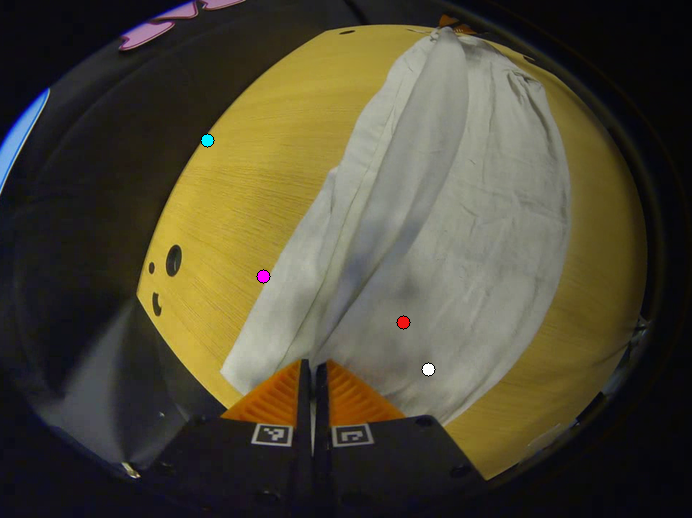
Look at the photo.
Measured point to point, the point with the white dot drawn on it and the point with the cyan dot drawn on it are 55.0 cm apart.
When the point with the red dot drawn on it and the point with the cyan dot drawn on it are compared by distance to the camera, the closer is the point with the red dot drawn on it.
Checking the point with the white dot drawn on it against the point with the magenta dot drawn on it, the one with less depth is the point with the white dot drawn on it.
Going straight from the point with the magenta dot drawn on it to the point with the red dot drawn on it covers 14.7 cm.
